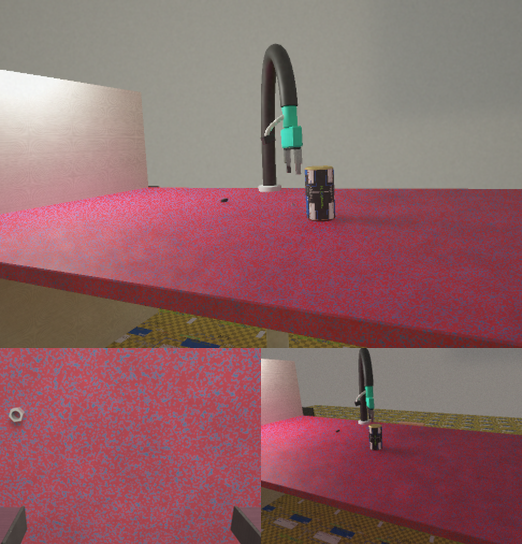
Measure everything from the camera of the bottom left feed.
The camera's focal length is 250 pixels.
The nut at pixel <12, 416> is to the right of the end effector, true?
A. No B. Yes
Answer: A
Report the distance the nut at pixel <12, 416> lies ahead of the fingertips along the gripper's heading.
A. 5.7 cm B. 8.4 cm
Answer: B
